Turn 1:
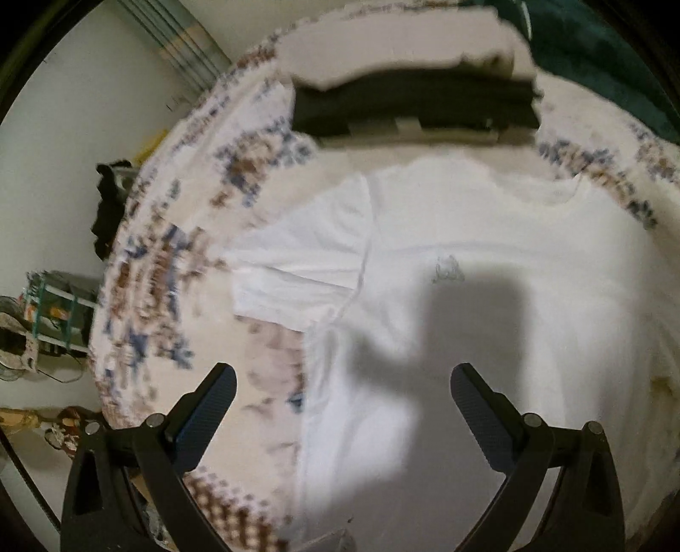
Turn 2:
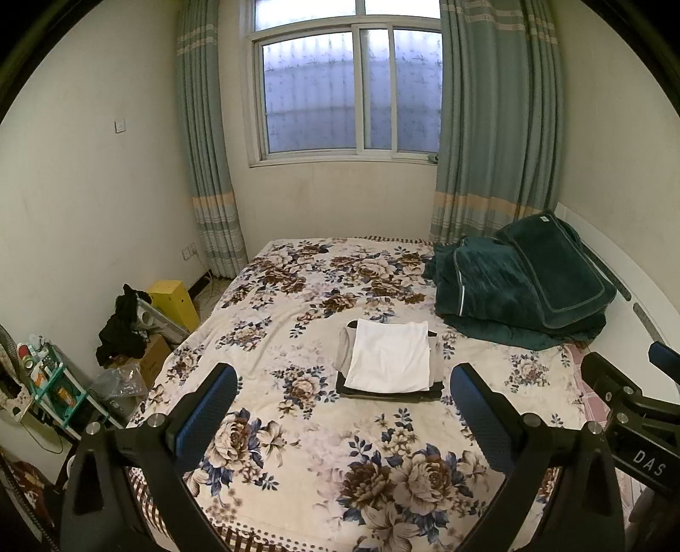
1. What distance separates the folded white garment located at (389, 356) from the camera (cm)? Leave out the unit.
66.6
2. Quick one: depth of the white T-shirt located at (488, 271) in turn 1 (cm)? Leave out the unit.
20.1
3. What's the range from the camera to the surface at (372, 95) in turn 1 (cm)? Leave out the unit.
20.5
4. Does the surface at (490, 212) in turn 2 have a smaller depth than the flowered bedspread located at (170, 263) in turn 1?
nope
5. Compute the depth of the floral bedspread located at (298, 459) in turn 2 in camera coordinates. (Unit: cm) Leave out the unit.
58.3
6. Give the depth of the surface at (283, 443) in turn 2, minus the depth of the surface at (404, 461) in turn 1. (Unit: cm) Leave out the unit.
44.4
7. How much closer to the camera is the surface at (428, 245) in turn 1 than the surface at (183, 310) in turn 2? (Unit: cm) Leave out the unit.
130.7
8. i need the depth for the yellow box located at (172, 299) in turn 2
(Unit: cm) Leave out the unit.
143.0
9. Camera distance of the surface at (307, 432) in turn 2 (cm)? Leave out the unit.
64.8
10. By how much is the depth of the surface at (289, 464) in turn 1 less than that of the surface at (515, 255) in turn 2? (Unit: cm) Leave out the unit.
70.7
